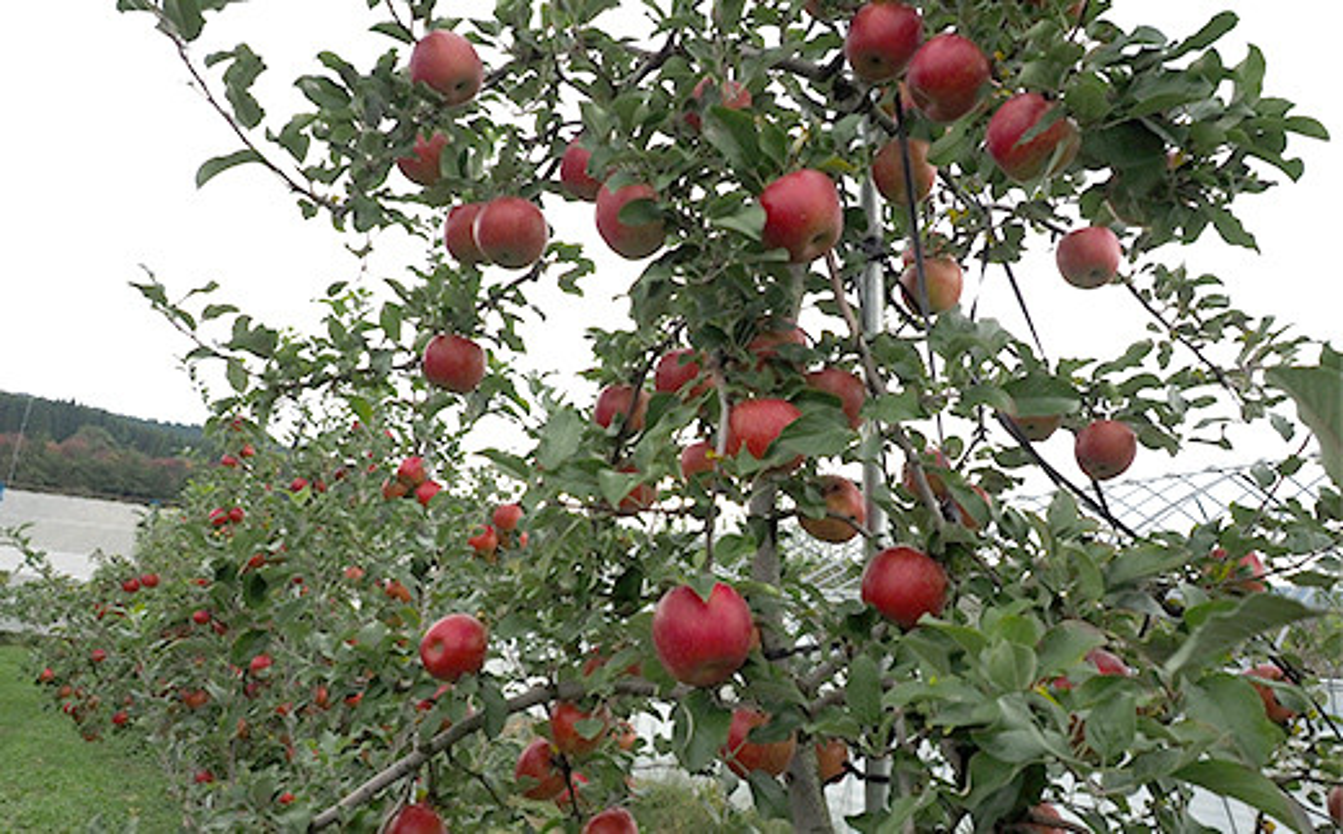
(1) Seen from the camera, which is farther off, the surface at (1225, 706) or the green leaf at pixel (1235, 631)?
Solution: surface at (1225, 706)
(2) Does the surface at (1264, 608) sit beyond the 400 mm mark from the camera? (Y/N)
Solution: Y
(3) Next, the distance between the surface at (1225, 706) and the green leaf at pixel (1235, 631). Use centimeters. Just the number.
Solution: 34.5
